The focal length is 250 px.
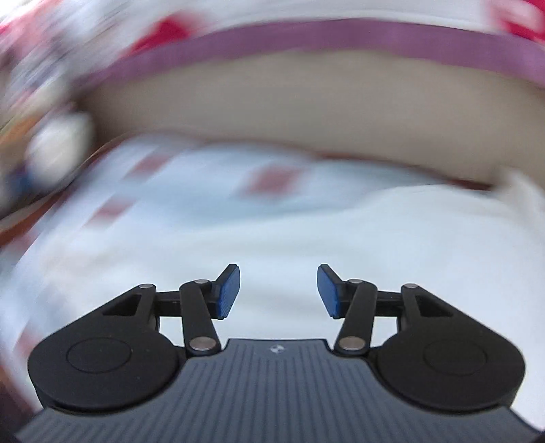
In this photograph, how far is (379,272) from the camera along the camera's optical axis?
25.5 cm

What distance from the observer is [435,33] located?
0.192 meters

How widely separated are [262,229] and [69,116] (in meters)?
0.455

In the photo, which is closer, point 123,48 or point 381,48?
point 381,48

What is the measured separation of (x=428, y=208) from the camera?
0.298 meters

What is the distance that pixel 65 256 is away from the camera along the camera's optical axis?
0.310 m

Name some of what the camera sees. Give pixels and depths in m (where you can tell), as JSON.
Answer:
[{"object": "tan pillow", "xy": [290, 99], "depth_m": 0.347}, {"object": "purple band", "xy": [341, 37]}, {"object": "white garment", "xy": [307, 245], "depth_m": 0.292}]

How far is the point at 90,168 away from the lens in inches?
18.51

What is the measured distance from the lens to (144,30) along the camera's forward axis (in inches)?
11.82

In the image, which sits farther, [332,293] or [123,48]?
[123,48]

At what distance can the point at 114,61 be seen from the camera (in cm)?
35.9

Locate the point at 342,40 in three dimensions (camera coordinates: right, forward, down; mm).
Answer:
(82, 251, -218)

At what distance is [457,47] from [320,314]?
1.123 ft

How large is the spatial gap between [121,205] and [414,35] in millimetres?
490

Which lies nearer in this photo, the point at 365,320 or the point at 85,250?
the point at 365,320

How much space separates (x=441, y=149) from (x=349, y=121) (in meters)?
0.144

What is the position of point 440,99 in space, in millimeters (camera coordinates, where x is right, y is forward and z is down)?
(214, 254, -154)

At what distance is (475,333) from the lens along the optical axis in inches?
2.12
